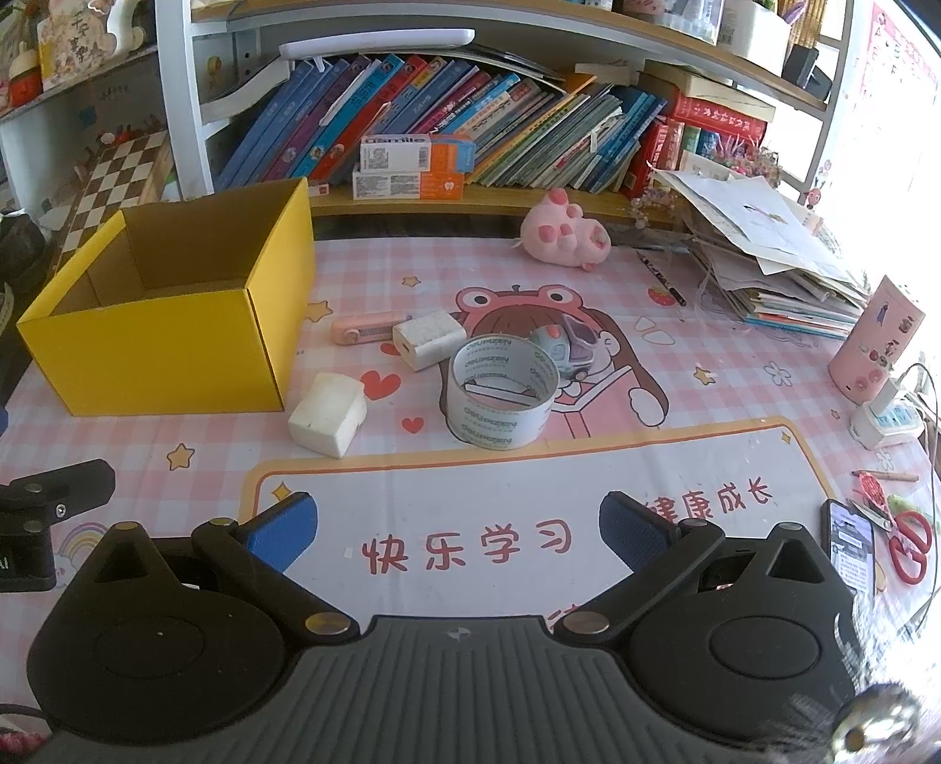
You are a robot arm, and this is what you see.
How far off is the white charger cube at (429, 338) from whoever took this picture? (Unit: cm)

Approximately 36.5 centimetres.

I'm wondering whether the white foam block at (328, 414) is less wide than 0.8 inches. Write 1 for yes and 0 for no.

0

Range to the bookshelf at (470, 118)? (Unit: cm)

50.9 centimetres.

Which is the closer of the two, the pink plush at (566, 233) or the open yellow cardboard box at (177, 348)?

The closer one is the open yellow cardboard box.

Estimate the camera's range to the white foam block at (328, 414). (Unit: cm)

The camera is 29.6 centimetres from the white foam block at (328, 414).

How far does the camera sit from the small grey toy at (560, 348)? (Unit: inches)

The camera is 14.0 inches from the small grey toy at (560, 348).

